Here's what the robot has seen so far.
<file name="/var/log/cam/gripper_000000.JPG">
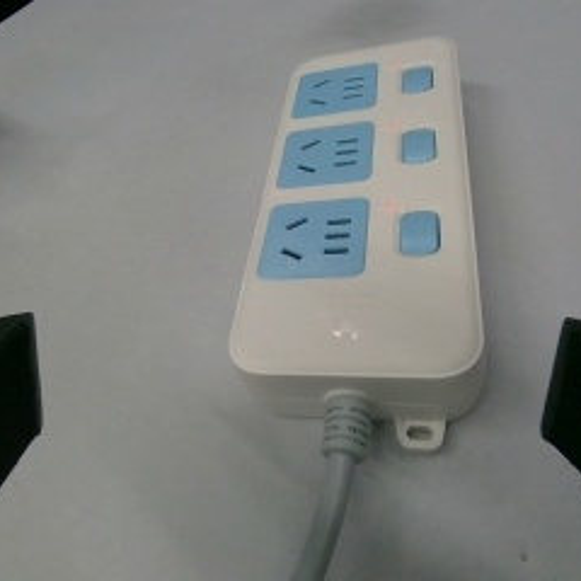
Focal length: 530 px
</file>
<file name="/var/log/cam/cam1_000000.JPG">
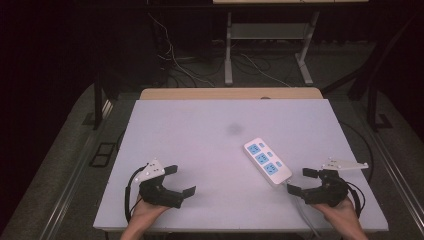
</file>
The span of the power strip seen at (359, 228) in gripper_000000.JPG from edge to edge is 6.9 cm.
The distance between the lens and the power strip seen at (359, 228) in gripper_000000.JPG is 16.9 cm.
